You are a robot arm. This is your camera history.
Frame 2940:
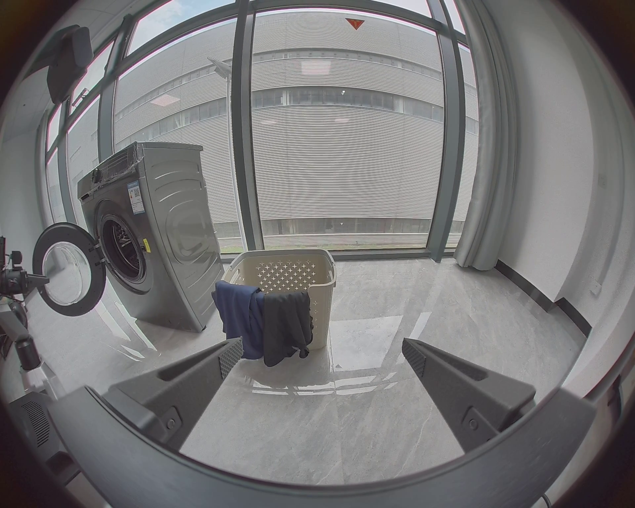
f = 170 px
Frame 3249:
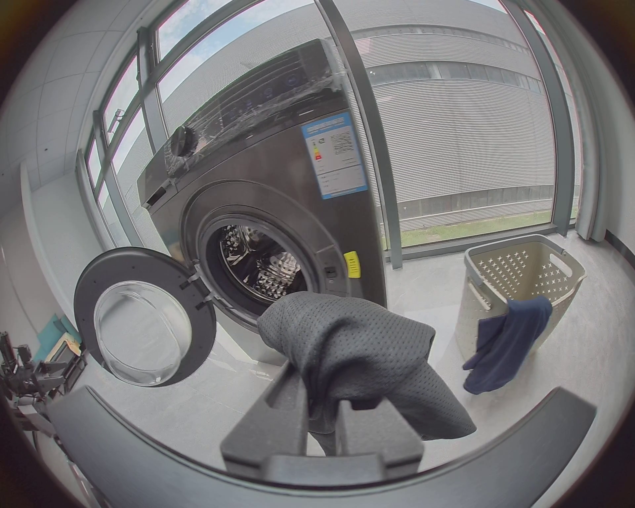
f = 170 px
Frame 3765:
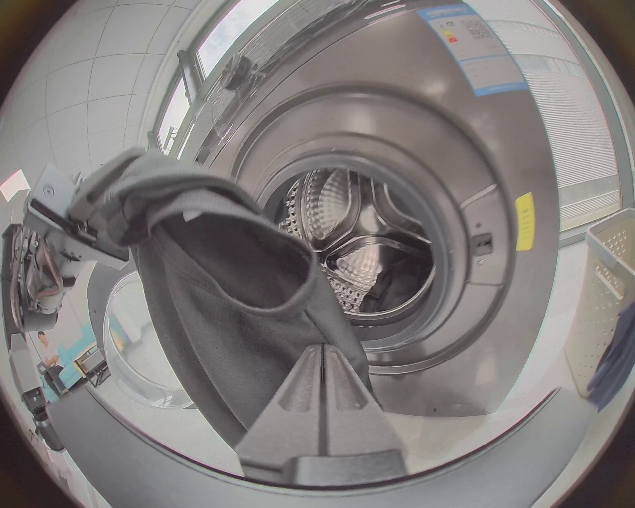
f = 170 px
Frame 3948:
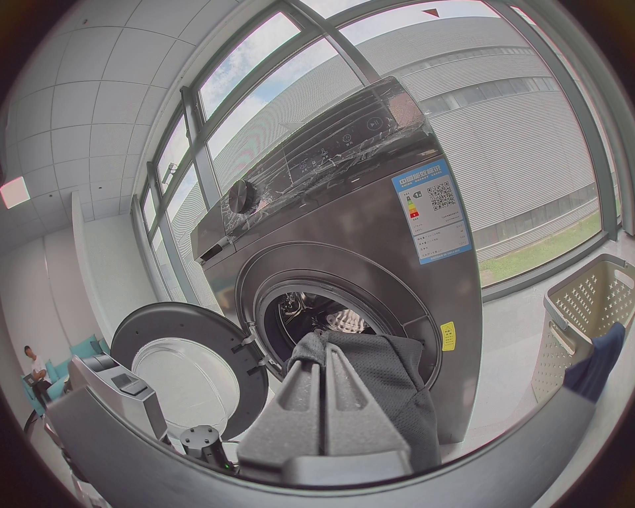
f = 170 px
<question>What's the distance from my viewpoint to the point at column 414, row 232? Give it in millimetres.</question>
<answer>186 mm</answer>
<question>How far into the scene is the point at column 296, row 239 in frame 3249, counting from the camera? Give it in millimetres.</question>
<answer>311 mm</answer>
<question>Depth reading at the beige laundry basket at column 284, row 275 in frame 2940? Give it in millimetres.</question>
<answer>753 mm</answer>
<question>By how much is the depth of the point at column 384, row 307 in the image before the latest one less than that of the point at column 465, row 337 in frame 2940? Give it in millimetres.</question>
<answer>279 mm</answer>
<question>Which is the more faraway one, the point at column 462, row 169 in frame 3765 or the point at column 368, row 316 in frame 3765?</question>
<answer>The point at column 368, row 316 in frame 3765</answer>
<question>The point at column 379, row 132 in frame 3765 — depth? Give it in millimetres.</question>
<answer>144 mm</answer>
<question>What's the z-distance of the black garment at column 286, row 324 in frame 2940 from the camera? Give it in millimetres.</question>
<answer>509 mm</answer>
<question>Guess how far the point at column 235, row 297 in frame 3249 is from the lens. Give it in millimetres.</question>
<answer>483 mm</answer>
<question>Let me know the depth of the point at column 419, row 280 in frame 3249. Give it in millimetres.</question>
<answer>843 mm</answer>
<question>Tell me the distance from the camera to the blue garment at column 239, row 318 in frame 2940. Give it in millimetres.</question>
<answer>476 mm</answer>
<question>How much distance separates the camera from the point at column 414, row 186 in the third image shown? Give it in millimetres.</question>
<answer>148 mm</answer>
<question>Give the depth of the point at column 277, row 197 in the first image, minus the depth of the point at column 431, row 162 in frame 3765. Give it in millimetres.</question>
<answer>1042 mm</answer>
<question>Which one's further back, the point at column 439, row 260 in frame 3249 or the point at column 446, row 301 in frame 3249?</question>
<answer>The point at column 439, row 260 in frame 3249</answer>
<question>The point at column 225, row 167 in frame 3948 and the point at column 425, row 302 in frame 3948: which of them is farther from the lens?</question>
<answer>The point at column 225, row 167 in frame 3948</answer>
